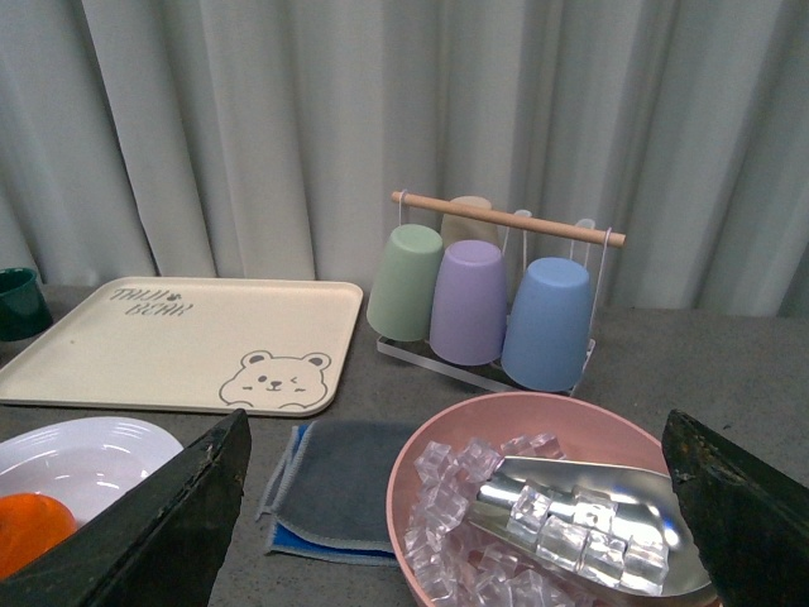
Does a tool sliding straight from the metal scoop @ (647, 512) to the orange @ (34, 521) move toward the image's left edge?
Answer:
yes
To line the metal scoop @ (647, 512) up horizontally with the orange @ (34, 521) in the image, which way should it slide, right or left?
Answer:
left
